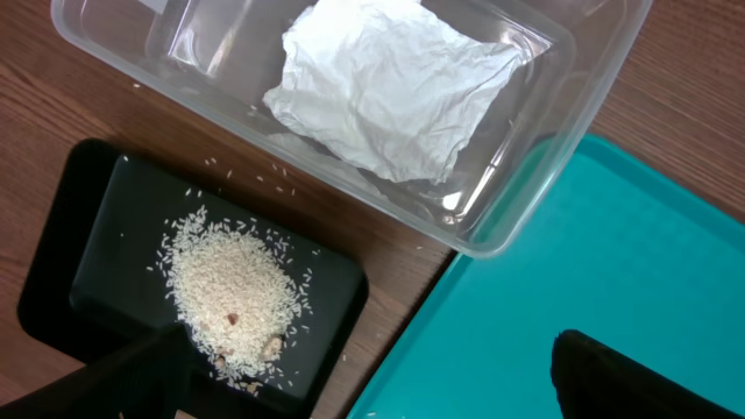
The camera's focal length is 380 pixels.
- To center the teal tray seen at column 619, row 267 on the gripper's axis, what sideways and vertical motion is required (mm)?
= 209 right / 111 down
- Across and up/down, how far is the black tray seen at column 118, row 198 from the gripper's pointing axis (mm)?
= 239 left / 71 down
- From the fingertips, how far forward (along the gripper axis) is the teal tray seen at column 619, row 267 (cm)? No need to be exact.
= 20
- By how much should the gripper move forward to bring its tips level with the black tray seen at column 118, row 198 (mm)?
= 247
